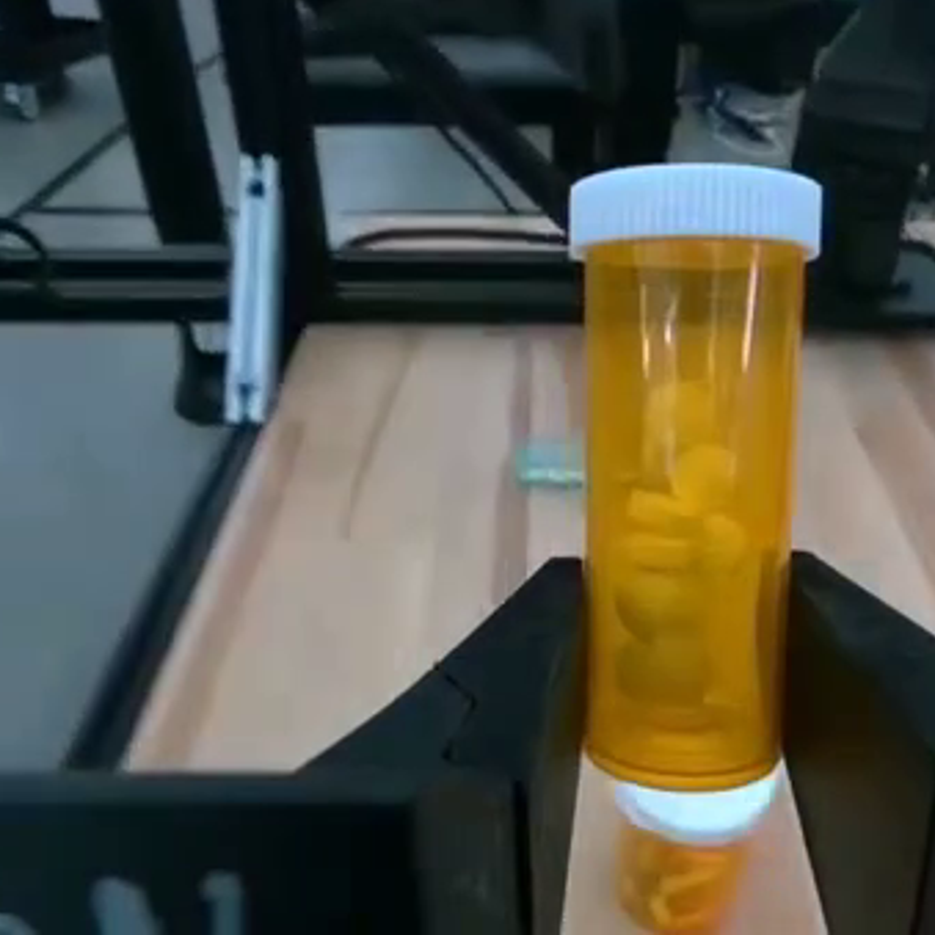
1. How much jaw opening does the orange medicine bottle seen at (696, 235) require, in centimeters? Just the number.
2
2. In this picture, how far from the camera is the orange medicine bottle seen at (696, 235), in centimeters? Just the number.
9
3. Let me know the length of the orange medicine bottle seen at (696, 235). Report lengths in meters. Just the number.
0.06
